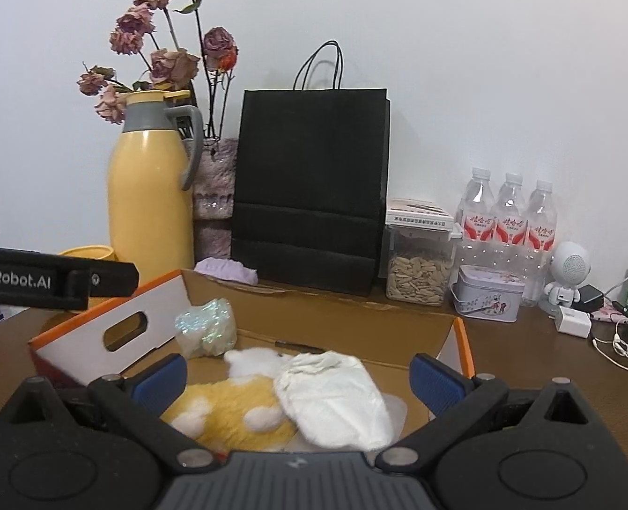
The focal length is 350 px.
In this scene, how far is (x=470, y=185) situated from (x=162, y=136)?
20.02 inches

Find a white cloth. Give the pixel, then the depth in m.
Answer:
(333,400), 0.210 m

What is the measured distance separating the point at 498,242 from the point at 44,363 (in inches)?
24.69

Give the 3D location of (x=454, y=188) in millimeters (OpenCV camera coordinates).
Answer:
(253, -121, 586)

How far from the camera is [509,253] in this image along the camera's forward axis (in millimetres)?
534

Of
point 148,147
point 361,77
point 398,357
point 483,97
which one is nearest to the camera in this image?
point 398,357

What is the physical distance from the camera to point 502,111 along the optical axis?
523 mm

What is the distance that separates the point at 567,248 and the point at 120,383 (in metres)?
0.650

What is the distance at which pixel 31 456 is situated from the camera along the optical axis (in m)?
0.040

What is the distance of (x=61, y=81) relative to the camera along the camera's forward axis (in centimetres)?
78.3

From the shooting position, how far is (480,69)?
0.514 metres

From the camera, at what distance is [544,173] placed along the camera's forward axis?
1.721 feet

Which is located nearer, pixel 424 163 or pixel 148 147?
pixel 148 147

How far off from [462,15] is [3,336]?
89.8 centimetres

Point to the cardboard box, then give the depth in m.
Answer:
(324,316), 0.365 m

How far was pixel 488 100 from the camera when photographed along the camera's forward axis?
0.526 meters

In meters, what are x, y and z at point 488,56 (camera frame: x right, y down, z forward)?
(0.319, -0.362, 0.502)

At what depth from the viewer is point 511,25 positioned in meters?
0.468

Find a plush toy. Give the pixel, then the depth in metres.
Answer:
(234,409), 0.204 metres
